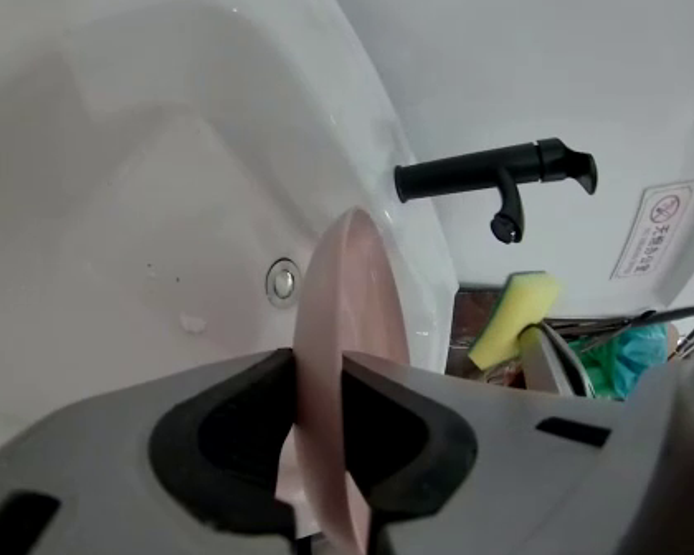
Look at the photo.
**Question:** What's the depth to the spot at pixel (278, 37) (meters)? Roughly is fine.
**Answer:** 0.12

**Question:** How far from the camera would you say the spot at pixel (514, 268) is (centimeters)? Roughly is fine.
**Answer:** 50

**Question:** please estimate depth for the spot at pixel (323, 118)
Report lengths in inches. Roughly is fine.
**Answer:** 7

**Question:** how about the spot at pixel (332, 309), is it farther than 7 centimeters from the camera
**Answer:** Yes

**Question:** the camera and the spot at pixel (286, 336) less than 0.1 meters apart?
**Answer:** No

